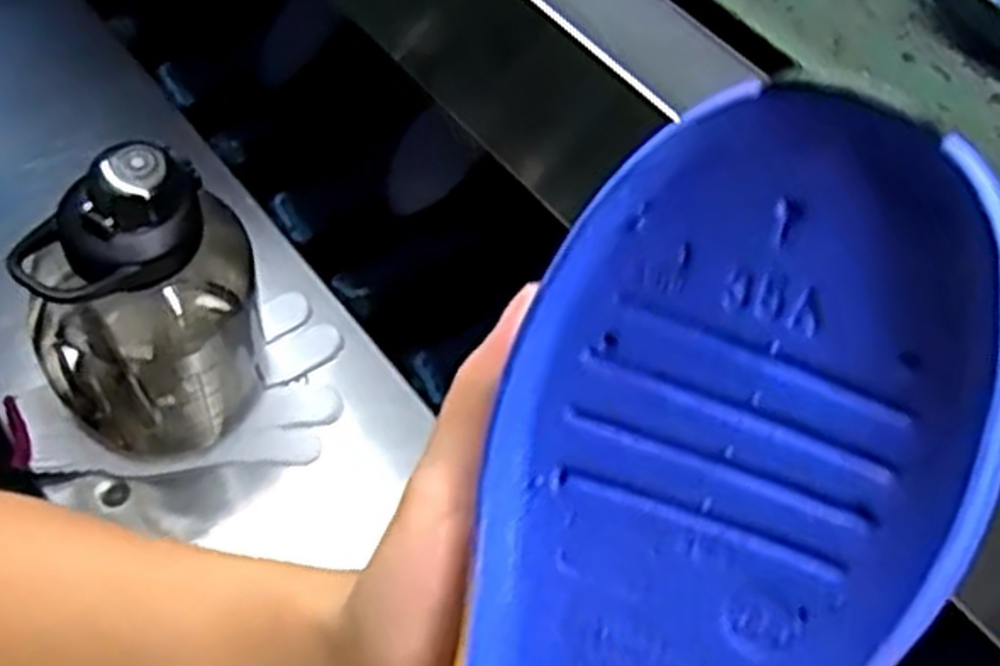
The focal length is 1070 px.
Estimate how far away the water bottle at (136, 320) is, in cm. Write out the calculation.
Endpoints: (138, 139), (138, 461)
True size ≈ 19.4 cm
Size in pixels = 461 − 139 = 322 px
Depth = focal length × true size / size in pixels = 1070 × 19.4 / 322 = 64.5 cm
